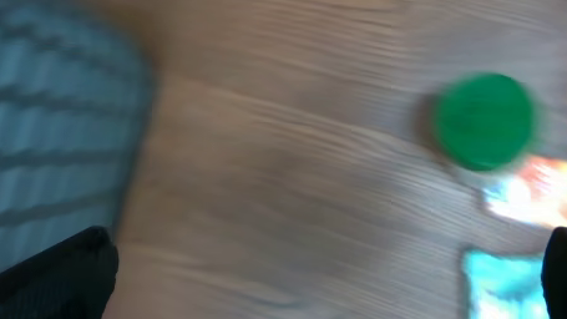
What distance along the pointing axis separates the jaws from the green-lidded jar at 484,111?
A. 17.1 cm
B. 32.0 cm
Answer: A
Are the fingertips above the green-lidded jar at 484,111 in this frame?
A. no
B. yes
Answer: A
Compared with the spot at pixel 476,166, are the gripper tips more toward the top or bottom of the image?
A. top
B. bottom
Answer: B
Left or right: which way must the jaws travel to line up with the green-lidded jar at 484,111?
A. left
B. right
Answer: B
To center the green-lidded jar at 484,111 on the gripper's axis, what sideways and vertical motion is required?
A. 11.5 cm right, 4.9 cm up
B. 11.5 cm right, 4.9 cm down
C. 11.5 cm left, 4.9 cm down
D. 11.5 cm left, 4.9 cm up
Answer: B
